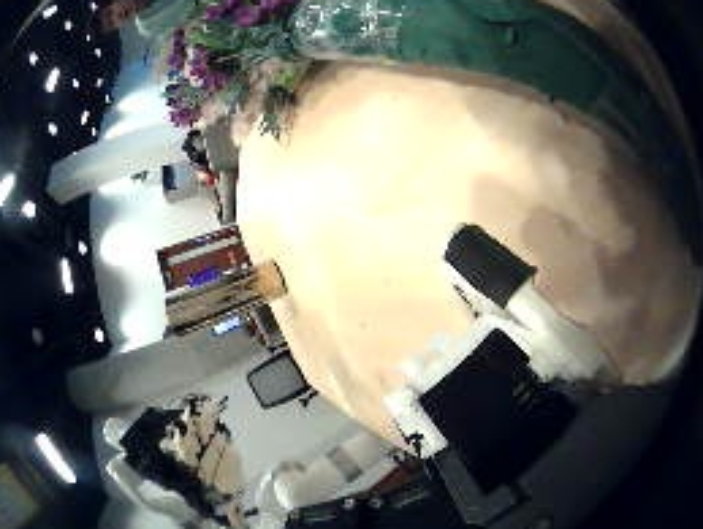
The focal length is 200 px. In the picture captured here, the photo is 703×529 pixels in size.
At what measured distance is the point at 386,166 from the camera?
15.1cm

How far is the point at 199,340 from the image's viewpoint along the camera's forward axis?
2.00 meters

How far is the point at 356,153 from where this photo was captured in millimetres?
167

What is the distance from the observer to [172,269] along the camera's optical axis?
3.26 metres

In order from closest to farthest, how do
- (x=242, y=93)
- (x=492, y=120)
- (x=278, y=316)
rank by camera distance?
(x=492, y=120) → (x=242, y=93) → (x=278, y=316)

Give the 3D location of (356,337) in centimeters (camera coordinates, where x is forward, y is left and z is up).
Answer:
(29.7, -0.9, -10.8)

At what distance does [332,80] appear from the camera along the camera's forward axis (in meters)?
0.15

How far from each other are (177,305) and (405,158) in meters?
0.49

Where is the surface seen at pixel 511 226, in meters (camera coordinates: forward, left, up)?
(0.101, -0.093, 0.019)

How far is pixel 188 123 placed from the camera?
6.68 inches

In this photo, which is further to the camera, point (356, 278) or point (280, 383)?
point (280, 383)

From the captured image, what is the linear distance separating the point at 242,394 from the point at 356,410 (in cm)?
236.2

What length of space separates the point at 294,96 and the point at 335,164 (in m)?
0.12

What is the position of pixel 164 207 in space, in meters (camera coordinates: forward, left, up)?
(3.175, 3.961, 1.109)

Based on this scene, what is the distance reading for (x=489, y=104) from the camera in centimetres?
7.9

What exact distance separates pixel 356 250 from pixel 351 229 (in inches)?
0.96

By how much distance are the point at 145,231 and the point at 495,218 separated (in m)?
5.09

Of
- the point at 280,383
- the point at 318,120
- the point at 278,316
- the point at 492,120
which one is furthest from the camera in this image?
the point at 280,383

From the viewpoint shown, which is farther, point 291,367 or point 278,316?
point 291,367

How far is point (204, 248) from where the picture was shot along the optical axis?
3.69 m

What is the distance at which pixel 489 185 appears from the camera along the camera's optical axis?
101 millimetres

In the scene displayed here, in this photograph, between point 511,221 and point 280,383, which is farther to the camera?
point 280,383

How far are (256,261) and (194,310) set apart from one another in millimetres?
344
